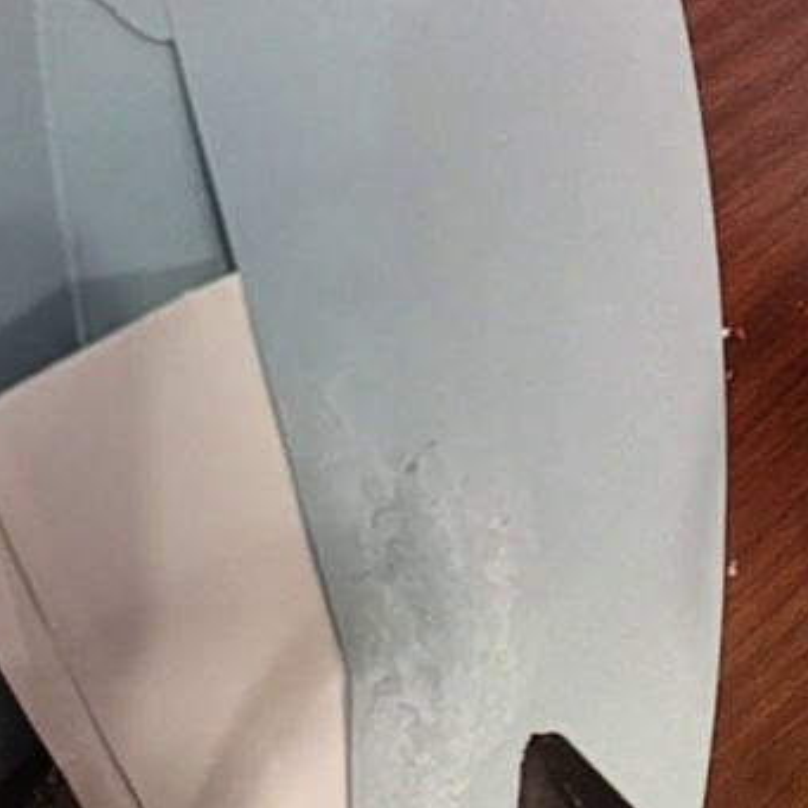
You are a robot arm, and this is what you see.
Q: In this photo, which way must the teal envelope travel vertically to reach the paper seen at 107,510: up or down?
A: down
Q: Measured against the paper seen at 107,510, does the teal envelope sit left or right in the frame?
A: right
